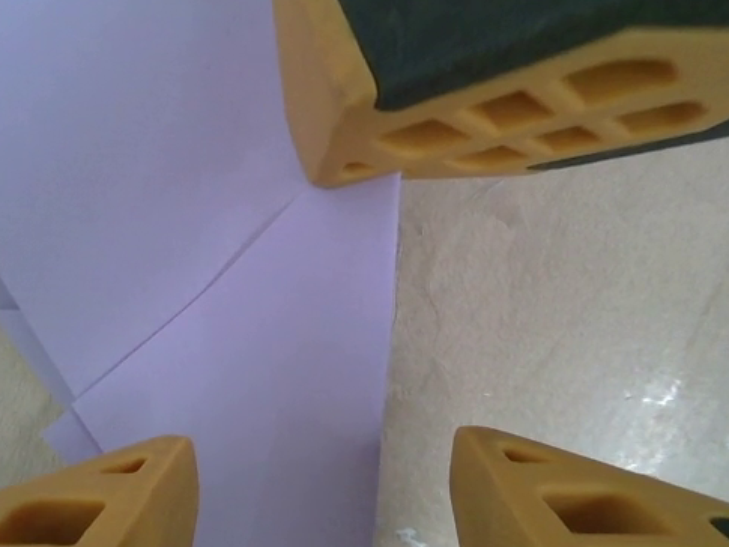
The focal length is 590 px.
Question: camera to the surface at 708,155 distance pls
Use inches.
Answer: Approx. 6.9 in

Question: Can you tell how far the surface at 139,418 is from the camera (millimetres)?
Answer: Approx. 138 mm

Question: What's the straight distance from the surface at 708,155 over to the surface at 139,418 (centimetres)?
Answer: Approx. 17.2 cm

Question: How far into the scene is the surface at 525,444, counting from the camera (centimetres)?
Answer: Approx. 8.7 cm

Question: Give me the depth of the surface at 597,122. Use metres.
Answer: Approx. 0.067 m

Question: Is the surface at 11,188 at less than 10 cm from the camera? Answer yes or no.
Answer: No

